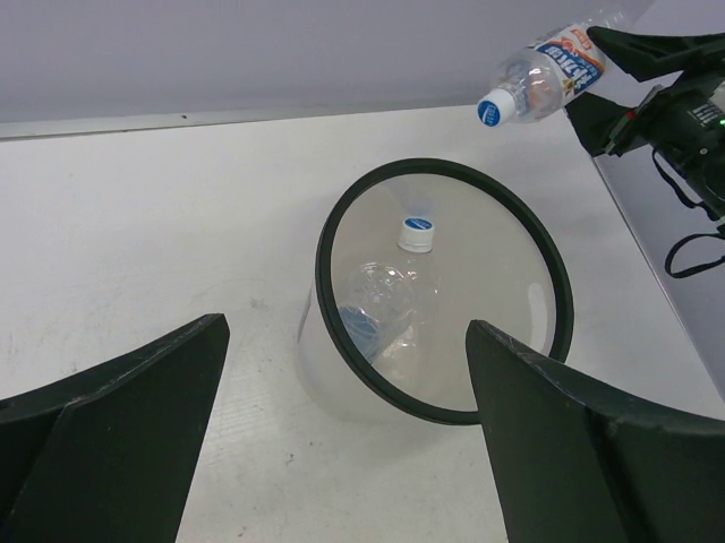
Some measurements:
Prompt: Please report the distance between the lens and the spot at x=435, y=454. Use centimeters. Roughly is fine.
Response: 51

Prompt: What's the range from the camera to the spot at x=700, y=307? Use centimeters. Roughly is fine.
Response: 71

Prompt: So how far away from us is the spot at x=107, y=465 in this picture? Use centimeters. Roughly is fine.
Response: 8

